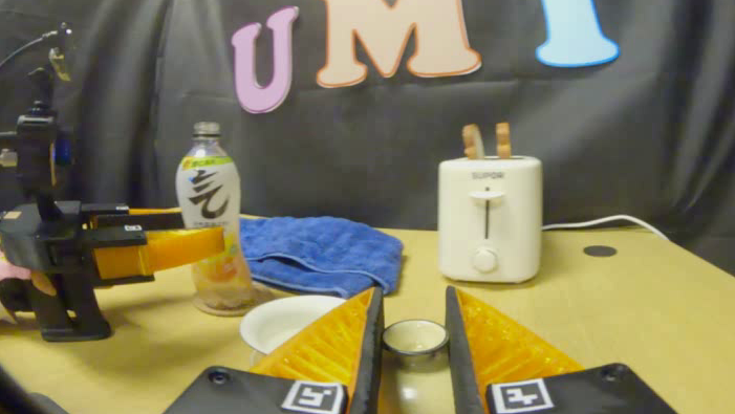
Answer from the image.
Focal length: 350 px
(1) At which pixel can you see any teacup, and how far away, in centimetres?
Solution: x=410, y=399, 10.3 centimetres
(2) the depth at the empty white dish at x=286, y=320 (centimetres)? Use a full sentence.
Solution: The picture puts the empty white dish at x=286, y=320 at a depth of 24.5 centimetres.
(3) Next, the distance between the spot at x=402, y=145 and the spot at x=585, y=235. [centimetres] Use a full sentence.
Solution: From the spot at x=402, y=145 to the spot at x=585, y=235 it is 48.0 centimetres.
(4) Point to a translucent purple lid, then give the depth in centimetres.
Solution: I can't spot any translucent purple lid.
